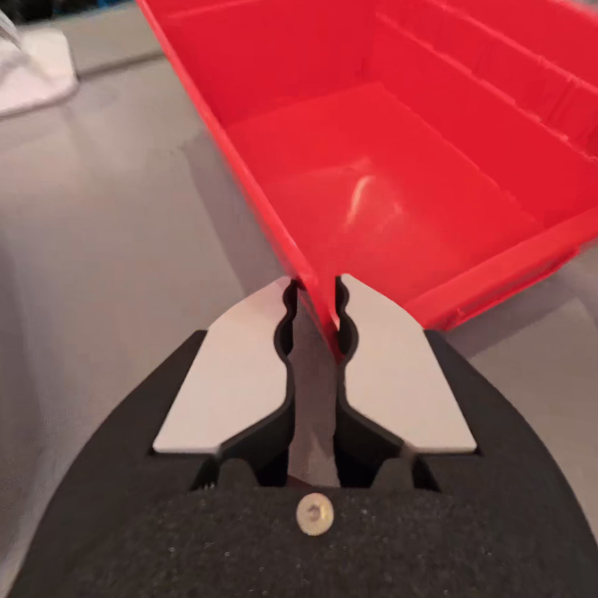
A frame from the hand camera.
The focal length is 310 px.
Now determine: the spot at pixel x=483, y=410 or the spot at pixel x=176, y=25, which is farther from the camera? the spot at pixel x=176, y=25
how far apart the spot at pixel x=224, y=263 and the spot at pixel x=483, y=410 0.19 meters
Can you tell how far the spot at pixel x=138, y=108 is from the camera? 0.33 meters
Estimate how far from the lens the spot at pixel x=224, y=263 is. 0.22 meters
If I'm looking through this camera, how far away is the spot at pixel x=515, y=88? 0.20 meters
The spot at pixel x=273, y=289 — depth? 0.11 meters
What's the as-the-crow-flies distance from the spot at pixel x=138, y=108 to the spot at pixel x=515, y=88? 0.34 meters
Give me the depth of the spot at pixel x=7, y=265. 0.24 meters
